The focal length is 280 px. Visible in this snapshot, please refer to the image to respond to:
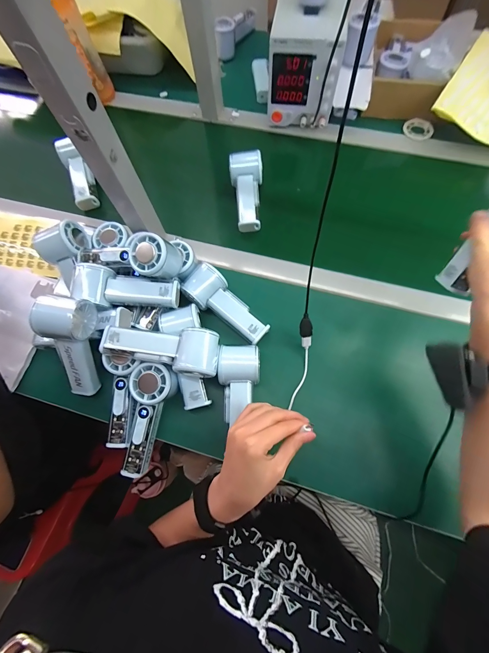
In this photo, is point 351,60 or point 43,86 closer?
point 43,86

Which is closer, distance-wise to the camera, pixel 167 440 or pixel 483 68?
pixel 167 440

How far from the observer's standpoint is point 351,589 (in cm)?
42.1

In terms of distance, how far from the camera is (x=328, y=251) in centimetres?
62.5

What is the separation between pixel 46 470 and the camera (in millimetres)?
588

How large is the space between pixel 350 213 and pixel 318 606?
2.056ft

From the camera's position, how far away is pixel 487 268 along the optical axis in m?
0.284

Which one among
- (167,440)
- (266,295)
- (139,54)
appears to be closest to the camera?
(167,440)

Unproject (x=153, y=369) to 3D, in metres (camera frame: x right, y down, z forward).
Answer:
(-0.126, 0.060, 0.393)

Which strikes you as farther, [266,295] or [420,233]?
[420,233]

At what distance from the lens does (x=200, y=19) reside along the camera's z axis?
1.565ft

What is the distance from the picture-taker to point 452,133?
554 millimetres

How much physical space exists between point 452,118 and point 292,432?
0.615 meters

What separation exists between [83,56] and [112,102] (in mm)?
97

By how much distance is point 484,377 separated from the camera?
27.5cm

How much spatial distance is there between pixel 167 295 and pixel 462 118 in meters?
0.601

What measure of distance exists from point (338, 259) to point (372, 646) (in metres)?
0.572

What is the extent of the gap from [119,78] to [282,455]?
0.864m

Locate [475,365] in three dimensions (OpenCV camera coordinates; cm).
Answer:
(22.5, 3.8, 27.6)

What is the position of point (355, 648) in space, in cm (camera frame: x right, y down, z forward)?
(9.0, 26.2, 23.1)

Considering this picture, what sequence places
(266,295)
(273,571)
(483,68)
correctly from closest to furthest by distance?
(273,571) < (266,295) < (483,68)

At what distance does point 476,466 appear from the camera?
30.5 centimetres

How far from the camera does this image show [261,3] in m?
0.790
